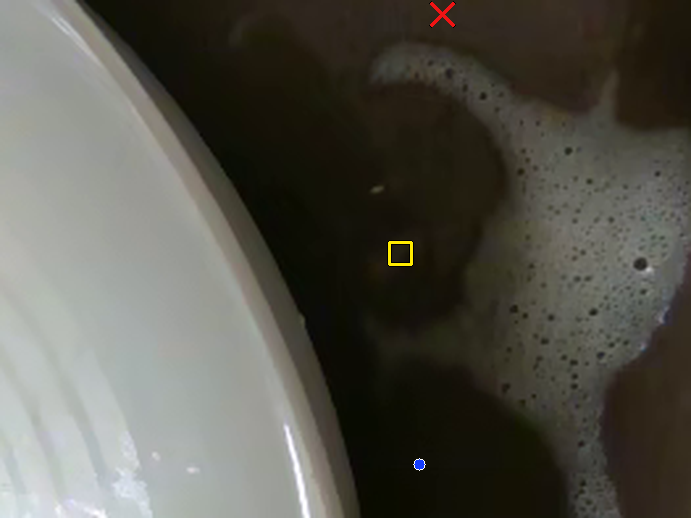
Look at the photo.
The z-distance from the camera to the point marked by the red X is 8.4 cm.
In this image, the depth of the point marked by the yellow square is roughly 9.0 cm.
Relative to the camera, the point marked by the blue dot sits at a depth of 9.4 cm.
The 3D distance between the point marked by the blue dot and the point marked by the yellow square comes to 2.4 cm.
